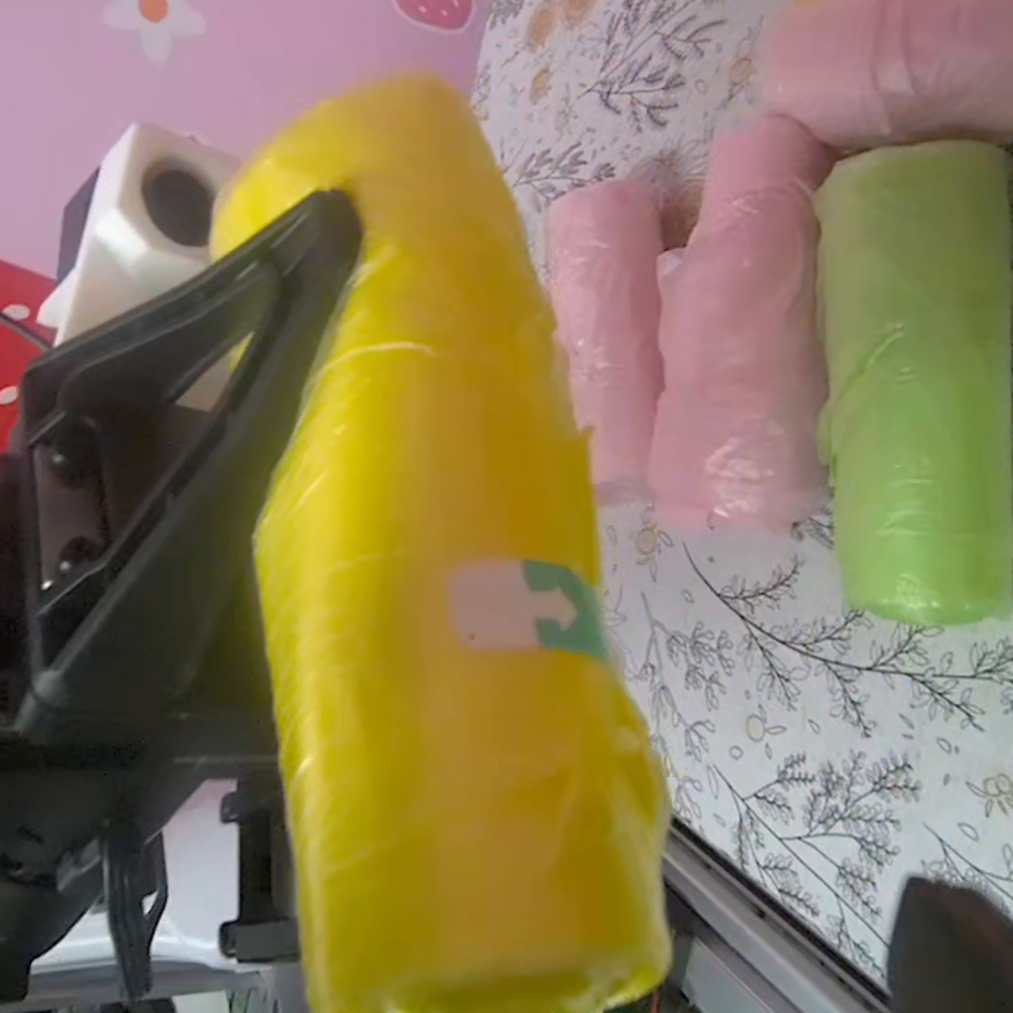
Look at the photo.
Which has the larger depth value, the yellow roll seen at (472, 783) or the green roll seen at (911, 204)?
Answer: green roll
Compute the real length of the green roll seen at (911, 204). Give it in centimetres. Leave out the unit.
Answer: 13.7
